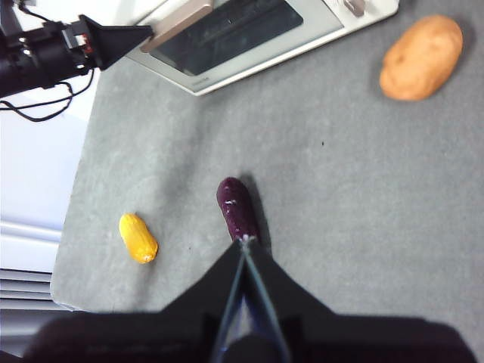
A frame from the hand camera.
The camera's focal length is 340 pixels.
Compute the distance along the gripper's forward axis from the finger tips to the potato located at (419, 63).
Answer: Roughly 241mm.
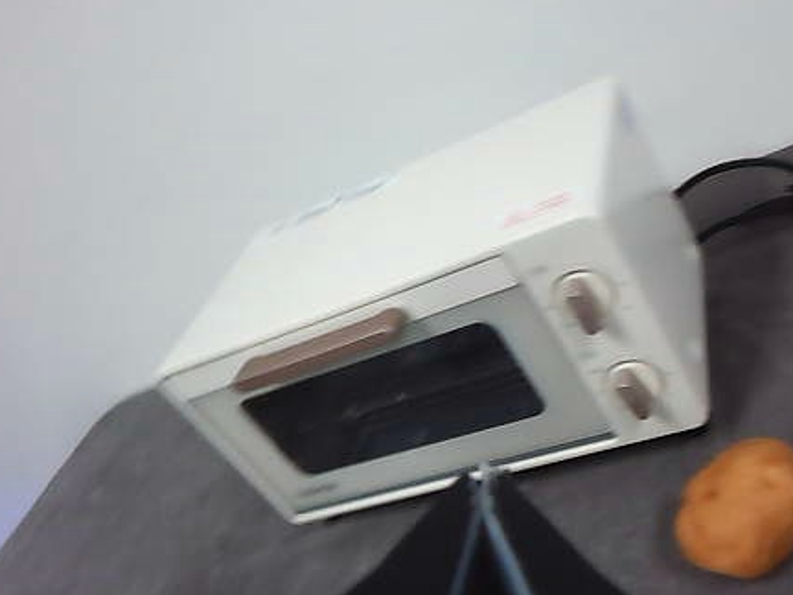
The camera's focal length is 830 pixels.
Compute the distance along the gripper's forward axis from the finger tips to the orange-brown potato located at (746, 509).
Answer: Roughly 277mm.
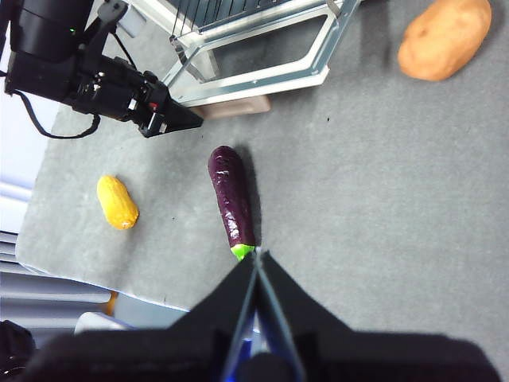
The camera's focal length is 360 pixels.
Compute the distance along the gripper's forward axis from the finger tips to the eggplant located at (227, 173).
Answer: Roughly 323mm.
